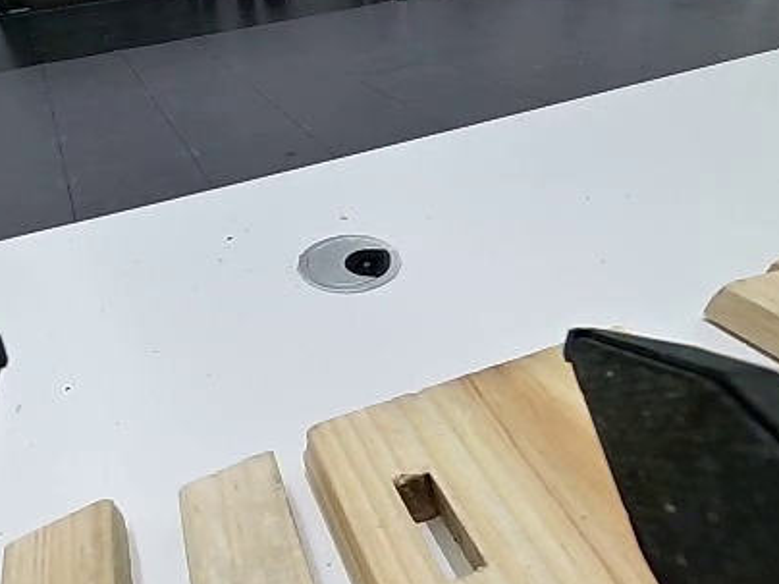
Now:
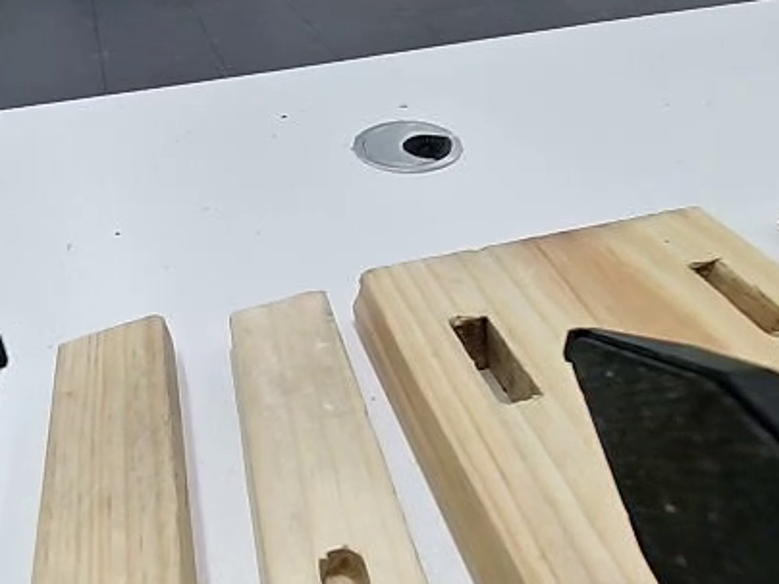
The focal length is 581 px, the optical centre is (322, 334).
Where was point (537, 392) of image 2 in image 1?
[481, 562]
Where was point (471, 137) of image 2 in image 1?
[408, 250]
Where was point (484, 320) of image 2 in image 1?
[428, 477]
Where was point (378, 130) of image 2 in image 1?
[321, 247]
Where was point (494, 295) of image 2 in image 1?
[435, 447]
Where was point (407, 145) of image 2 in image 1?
[349, 262]
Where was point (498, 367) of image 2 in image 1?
[444, 531]
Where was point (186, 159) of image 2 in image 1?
[134, 296]
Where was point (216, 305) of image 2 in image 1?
[168, 468]
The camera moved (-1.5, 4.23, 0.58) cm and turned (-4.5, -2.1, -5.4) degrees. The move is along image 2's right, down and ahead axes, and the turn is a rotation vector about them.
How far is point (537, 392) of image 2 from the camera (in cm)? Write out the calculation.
In image 1: (481, 562)
Lens distortion: small
With the camera's turn undone = (481, 562) rotated by (4.5, 2.1, 5.4) degrees = (480, 527)
Shift in y = 527 - 392 = 135 px
Pixels from centre = 527 - 334 = 193 px
Depth = (focal length × move down - pixels from centre × move ahead) / shift = (581 × 4.23 - 193 × 0.58) / 135 = (2457.63 - 111.94) / 135 = 2345.69 / 135 = 17.4 cm
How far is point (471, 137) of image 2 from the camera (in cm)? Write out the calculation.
In image 1: (408, 250)
Lens distortion: small
With the camera's turn undone = (408, 250) rotated by (4.5, 2.1, 5.4) degrees = (441, 212)
Shift in y = 212 - 137 = 75 px
Pixels from centre = 212 - 334 = -122 px
Depth = (focal length × move down - pixels from centre × move ahead) / shift = (581 × 4.23 - (-122) × 0.58) / 75 = (2457.63 - (-70.76)) / 75 = 2528.39 / 75 = 33.7 cm
